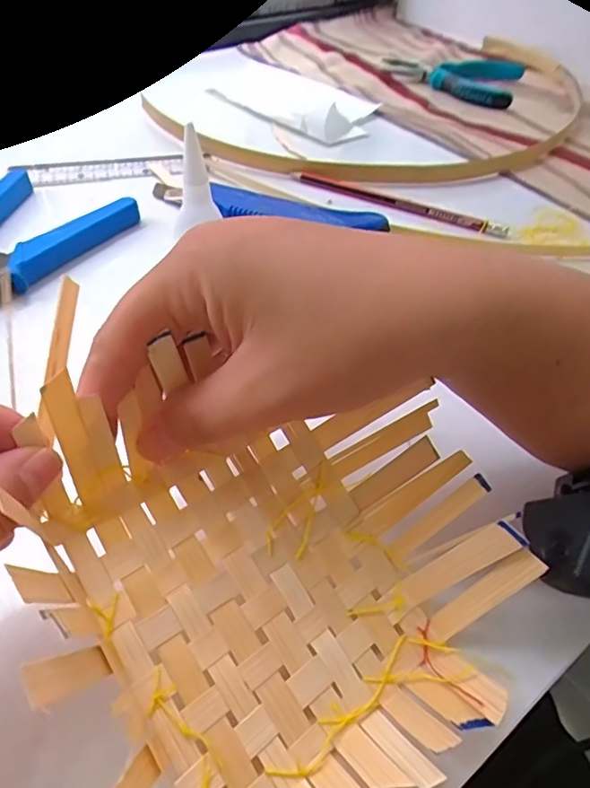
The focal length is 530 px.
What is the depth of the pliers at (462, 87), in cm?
56.0
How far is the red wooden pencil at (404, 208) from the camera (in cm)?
39.0
